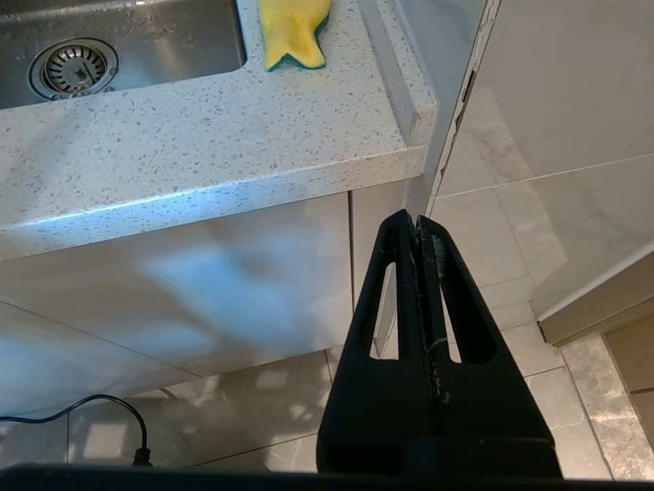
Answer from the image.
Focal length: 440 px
Query: Along the viewing direction, how far away is the spot at column 578, row 39 (metres)? Reply in plain English.
Result: Close to 0.202 m.
Query: Which of the spot at column 624, row 76 or the spot at column 608, row 410 is the shorter distance from the camera? Reply in plain English.
Result: The spot at column 624, row 76 is closest.
Query: please estimate depth for the spot at column 347, row 120
(in metres) Reply in plain English.
Result: 0.307 m, roughly.
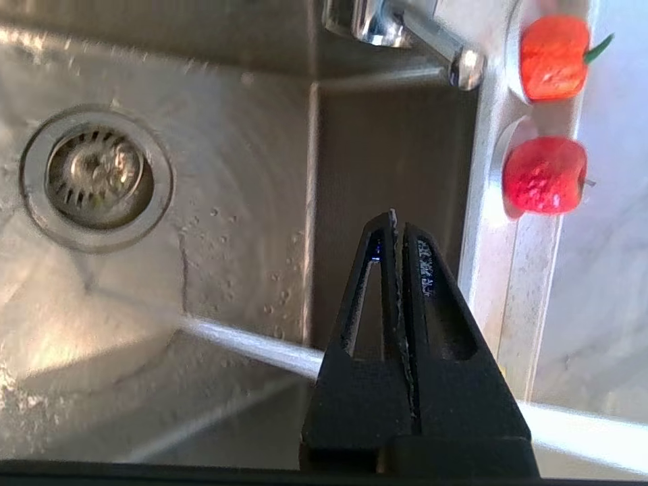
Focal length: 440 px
Query: Along the viewing direction, how far away is the spot at column 542, row 120 (metres)? Reply in plain English.
Result: Close to 0.441 m.
Query: please estimate depth for the spot at column 142, row 252
(in metres) Reply in plain English.
Result: 0.394 m, roughly.
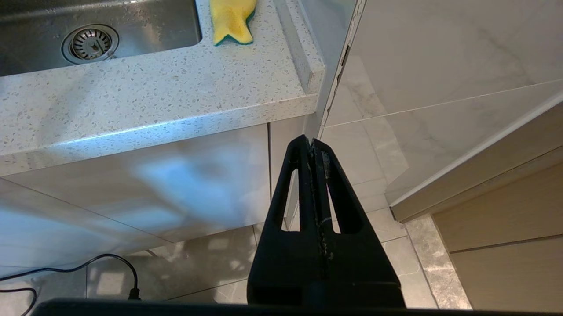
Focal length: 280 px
Query: Along the viewing direction, how far away is the spot at column 205, row 74 (metres)? Reply in plain English.
Result: Close to 0.307 m.
Query: please estimate depth for the spot at column 100, row 87
(in metres) Reply in plain English.
Result: 0.298 m, roughly.
